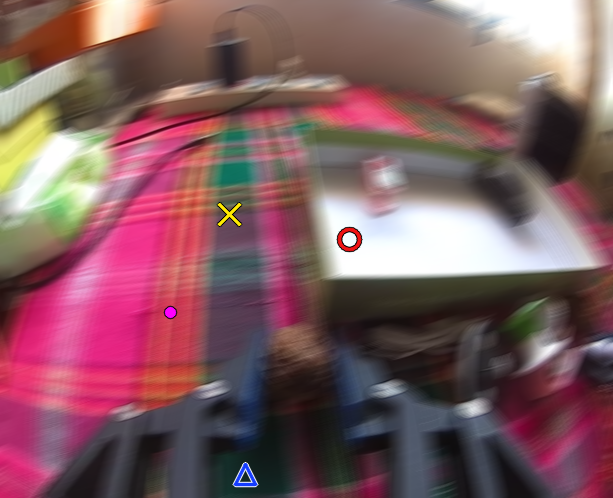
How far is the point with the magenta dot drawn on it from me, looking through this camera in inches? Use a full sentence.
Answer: Relative to the camera, the point with the magenta dot drawn on it sits at a depth of 5.2 in.
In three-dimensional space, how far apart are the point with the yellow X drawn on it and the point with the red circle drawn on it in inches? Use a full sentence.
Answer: A string stretched from the point with the yellow X drawn on it to the point with the red circle drawn on it would measure 3.2 in.
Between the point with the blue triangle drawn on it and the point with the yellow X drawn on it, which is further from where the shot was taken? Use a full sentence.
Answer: Of the pair the point with the yellow X drawn on it and the point with the blue triangle drawn on it, the one farther out is the point with the yellow X drawn on it.
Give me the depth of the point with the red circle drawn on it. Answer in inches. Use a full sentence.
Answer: The distance between the camera and the point with the red circle drawn on it comes out to 6.7 in.
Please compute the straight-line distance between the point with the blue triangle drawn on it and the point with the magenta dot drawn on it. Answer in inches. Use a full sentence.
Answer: The straight-line distance between the point with the blue triangle drawn on it and the point with the magenta dot drawn on it is 3.4 in.
